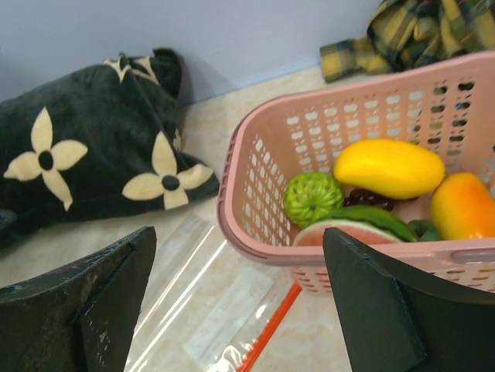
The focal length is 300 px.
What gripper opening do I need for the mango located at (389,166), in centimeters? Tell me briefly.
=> Something like 6.7 cm.
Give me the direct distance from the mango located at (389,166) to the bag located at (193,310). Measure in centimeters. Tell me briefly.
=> approx 31.5 cm
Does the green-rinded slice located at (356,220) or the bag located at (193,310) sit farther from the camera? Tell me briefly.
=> The bag.
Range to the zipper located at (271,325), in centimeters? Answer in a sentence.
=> I'd estimate 37.2 cm.
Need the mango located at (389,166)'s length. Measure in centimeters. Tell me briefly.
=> Roughly 11.5 cm at its longest.
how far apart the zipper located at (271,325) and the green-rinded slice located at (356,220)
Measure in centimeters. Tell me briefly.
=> 18.0 cm
